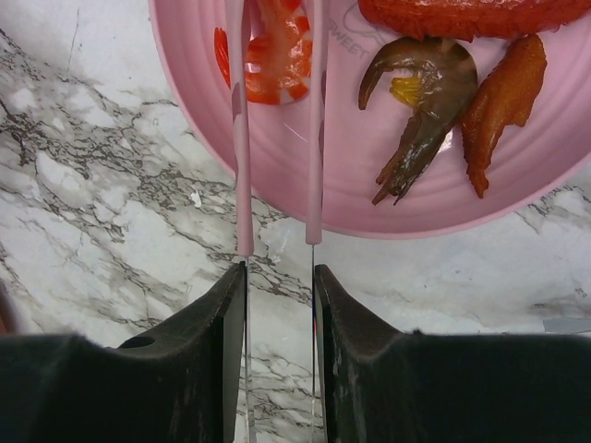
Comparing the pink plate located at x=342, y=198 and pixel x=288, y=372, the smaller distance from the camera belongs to the pink plate located at x=342, y=198.
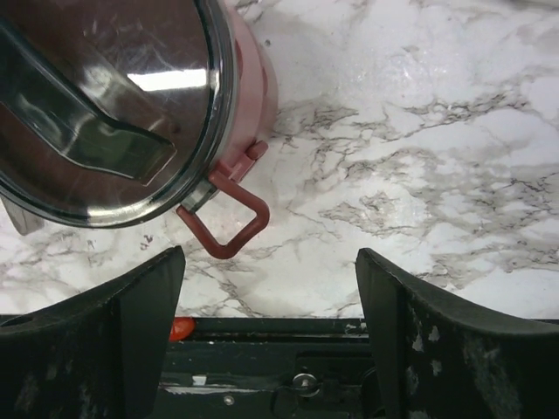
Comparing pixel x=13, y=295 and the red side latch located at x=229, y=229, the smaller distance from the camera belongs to the red side latch located at x=229, y=229.
